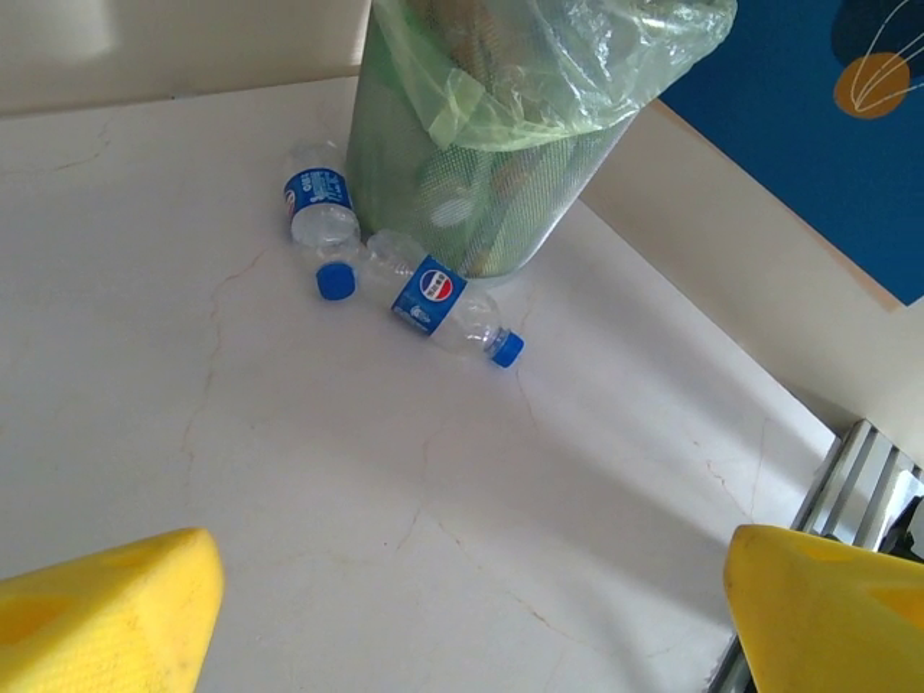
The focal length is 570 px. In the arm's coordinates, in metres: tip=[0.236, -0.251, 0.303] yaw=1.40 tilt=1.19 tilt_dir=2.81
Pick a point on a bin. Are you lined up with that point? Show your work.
Bin: at (491, 188)
Going straight down, the gripper lands: below the picture
Gap right in the picture ≈ 0.076 m
Gap up in the picture ≈ 0.353 m
Picture right, in the arm's axes = (cos(yaw), sin(yaw)) = (cos(1.40), sin(1.40)) = (0.170, 0.985)
Picture up, in the arm's axes = (-sin(yaw), cos(yaw)) = (-0.985, 0.170)
Move = gap right × picture right + gap up × picture up = 0.076 × (0.170, 0.985) + 0.353 × (-0.985, 0.170) = (-0.335, 0.135) m
Target = tip + move = (0.236, -0.251) + (-0.335, 0.135) = (-0.099, -0.116) m
Length of the move = √((-0.335)² + 0.135²) = 0.361 m
Lined up (within 0.02 m)? 0.361 ≥ 0.02, so no
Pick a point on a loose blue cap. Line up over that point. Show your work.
Loose blue cap: at (335, 282)
Going straight down, the gripper lands: below the picture
Gap right in the picture ≈ -0.021 m
Gap up in the picture ≈ 0.307 m
Picture right, in the arm's axes = (cos(yaw), sin(yaw)) = (cos(1.40), sin(1.40)) = (0.170, 0.985)
Picture up, in the arm's axes = (-sin(yaw), cos(yaw)) = (-0.985, 0.170)
Move = gap right × picture right + gap up × picture up = -0.021 × (0.170, 0.985) + 0.307 × (-0.985, 0.170) = (-0.306, 0.032) m
Target = tip + move = (0.236, -0.251) + (-0.306, 0.032) = (-0.070, -0.219) m
Length of the move = √((-0.306)² + 0.032²) = 0.308 m
Lined up to begin with (within 0.02 m)? 0.308 ≥ 0.02, so no
